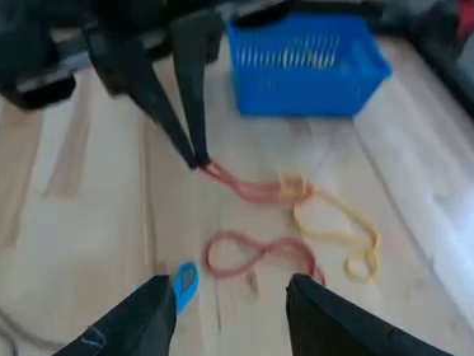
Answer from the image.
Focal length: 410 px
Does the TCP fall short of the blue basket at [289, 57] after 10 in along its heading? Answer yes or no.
Yes
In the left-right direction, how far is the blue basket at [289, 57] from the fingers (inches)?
3.7 in to the right, roughly.
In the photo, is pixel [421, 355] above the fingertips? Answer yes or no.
No.
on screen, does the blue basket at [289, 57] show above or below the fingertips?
The blue basket at [289, 57] appears above the fingertips in the photo.
